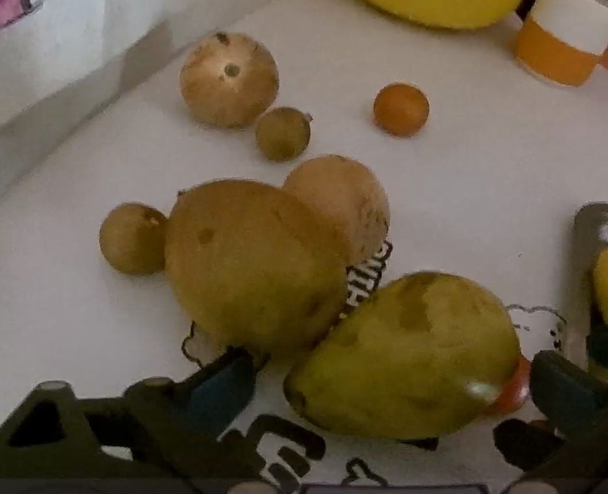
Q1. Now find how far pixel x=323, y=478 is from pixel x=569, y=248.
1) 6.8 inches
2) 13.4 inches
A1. 1

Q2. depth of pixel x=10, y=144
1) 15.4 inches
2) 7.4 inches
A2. 2

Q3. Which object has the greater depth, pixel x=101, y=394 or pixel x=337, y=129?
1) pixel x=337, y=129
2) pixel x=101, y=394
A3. 1

